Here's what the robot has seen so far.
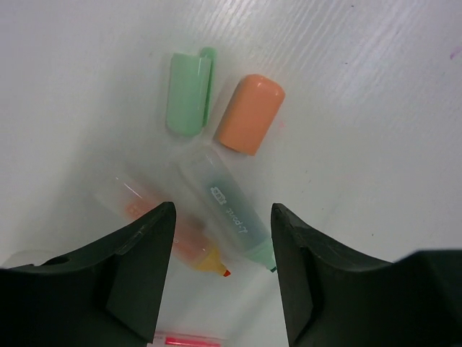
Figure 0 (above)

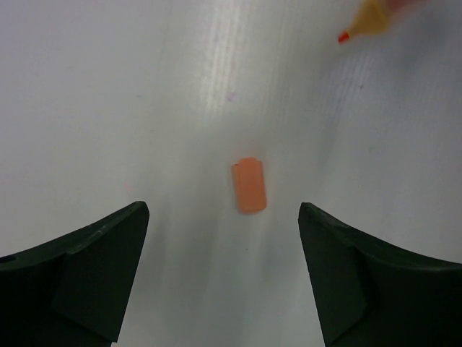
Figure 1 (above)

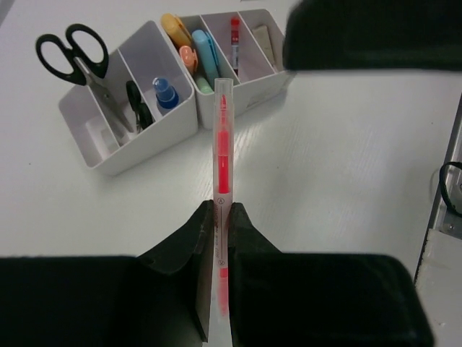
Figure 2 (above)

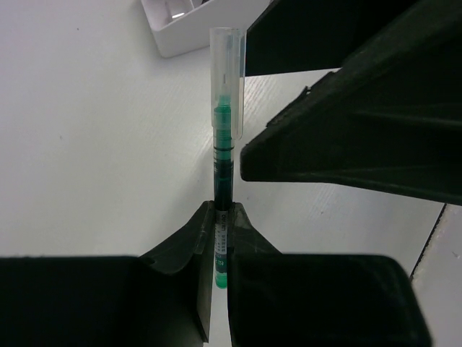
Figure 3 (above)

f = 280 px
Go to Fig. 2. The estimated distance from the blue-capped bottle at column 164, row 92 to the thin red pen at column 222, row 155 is 0.17 metres.
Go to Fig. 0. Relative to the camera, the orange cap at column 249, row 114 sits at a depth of 0.15 metres.
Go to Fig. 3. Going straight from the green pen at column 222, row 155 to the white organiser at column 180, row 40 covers 0.27 metres.
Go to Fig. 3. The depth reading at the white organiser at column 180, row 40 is 0.34 metres.
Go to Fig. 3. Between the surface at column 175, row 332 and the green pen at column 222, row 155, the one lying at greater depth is the green pen at column 222, row 155.
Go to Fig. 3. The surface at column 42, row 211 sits 0.35 metres from the camera.
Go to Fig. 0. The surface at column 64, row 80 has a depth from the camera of 0.14 metres.
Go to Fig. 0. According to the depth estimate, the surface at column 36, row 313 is 0.05 metres from the camera.
